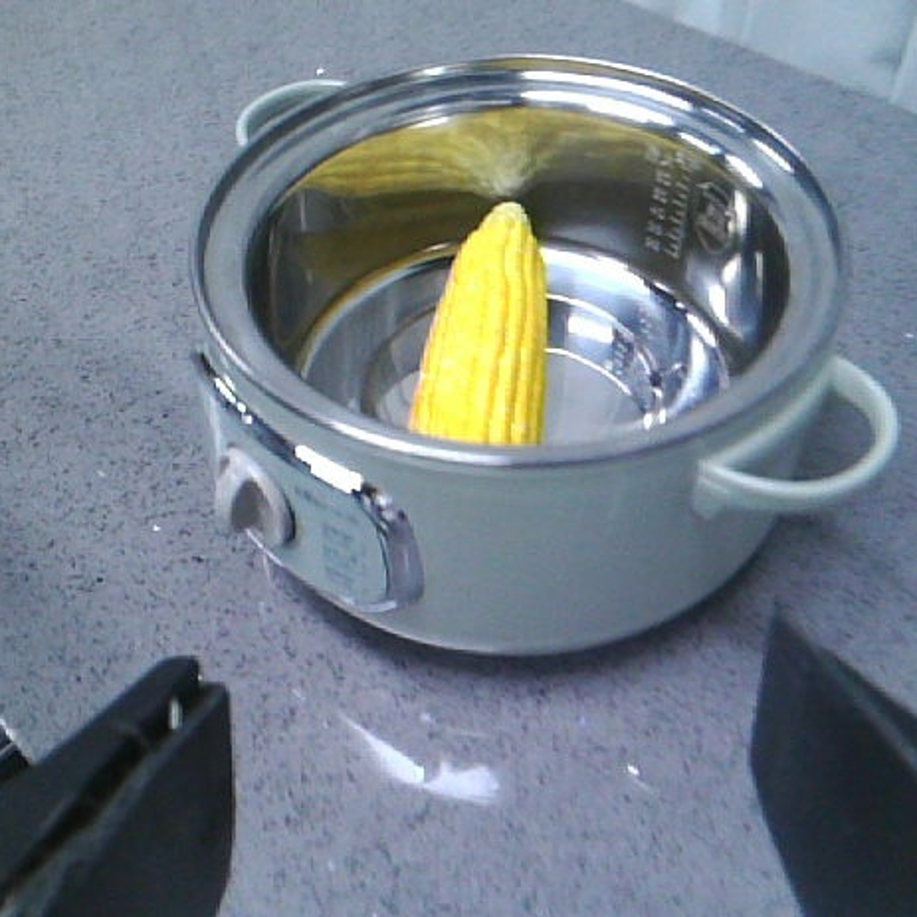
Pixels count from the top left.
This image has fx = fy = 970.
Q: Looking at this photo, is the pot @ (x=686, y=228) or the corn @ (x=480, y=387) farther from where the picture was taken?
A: The farther one is the pot.
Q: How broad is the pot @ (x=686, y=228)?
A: 21.2cm, roughly.
